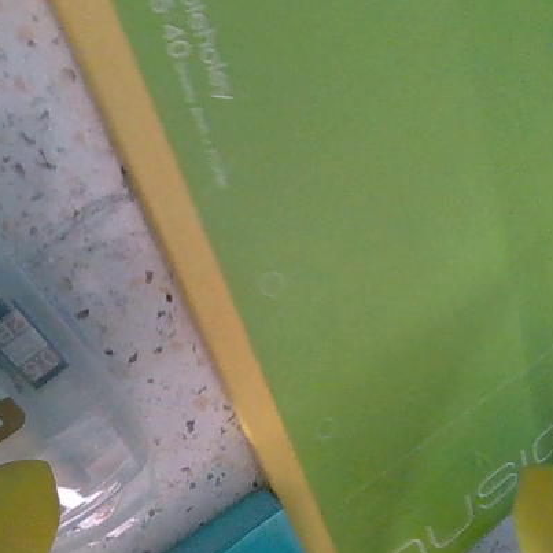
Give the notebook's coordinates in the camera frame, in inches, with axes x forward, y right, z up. 6.2, 1.3, 0.6
